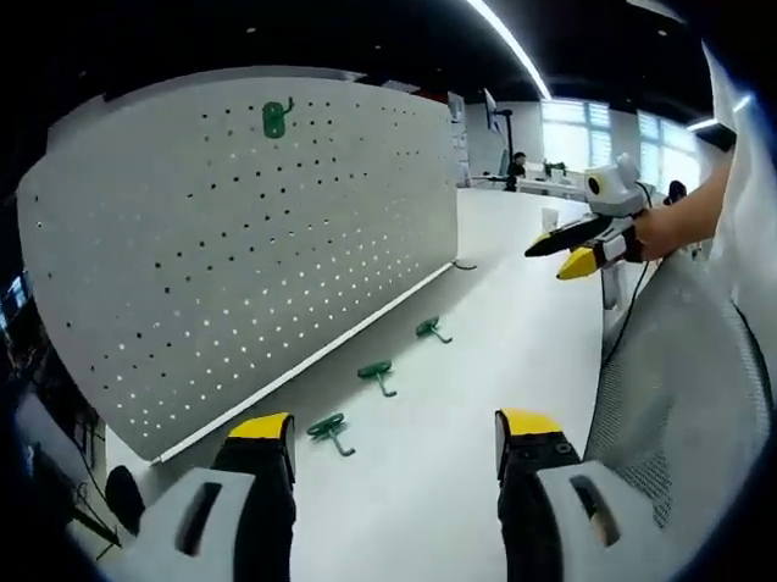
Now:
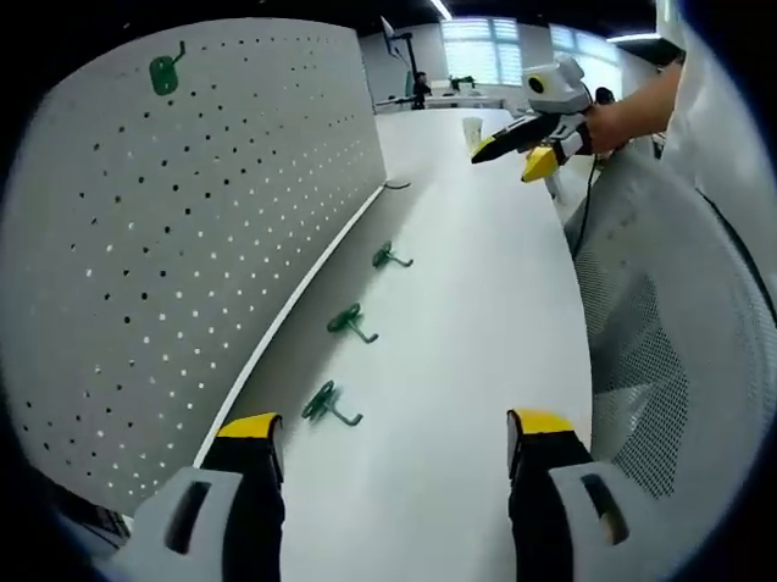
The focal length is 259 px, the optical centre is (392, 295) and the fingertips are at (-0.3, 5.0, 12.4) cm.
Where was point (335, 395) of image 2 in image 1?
[341, 427]
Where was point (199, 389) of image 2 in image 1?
[216, 389]
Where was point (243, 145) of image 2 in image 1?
[331, 199]
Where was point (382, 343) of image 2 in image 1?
[399, 401]
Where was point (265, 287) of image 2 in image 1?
[316, 322]
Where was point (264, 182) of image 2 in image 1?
[341, 235]
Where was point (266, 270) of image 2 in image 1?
[323, 309]
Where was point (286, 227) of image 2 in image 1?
[351, 279]
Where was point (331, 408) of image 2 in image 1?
[333, 436]
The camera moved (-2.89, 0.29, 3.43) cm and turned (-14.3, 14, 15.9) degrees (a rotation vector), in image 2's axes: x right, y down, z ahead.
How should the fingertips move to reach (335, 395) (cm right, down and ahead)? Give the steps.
Same point in image 1: (341, 427)
Lens distortion: too large to triangulate
Depth ≈ 22.7 cm
Right of the camera ≈ -5.4 cm
Down from the camera ≈ 9.4 cm
Offset = (right, down, depth) − fingertips = (-5.4, 9.4, 22.7) − (-0.3, 5.0, 12.4) = (-5.1, 4.4, 10.3) cm
Is that point where the fingertips would close? no
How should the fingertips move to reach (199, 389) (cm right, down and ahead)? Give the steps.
Same point in image 1: (216, 389)
Lens distortion: too large to triangulate
Depth ≈ 19.1 cm
Right of the camera ≈ -19.2 cm
Down from the camera ≈ 9.4 cm
Offset = (right, down, depth) − fingertips = (-19.2, 9.4, 19.1) − (-0.3, 5.0, 12.4) = (-18.9, 4.4, 6.7) cm
Is that point where the fingertips would close? no
